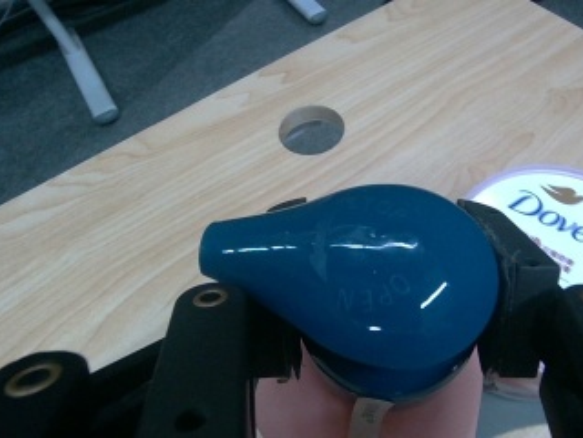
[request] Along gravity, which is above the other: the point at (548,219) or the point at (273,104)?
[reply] the point at (548,219)
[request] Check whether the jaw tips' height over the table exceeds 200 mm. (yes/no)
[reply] no
